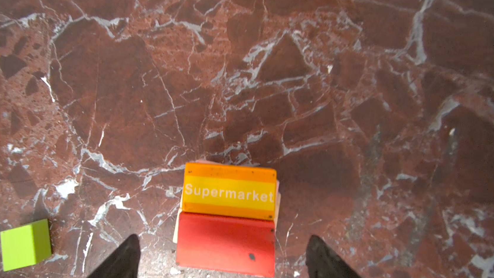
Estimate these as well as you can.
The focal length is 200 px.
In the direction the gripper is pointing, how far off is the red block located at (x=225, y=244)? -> 1.7 cm.
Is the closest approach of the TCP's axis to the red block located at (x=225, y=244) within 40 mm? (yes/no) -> Yes.
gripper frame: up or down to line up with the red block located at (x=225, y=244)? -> Down.
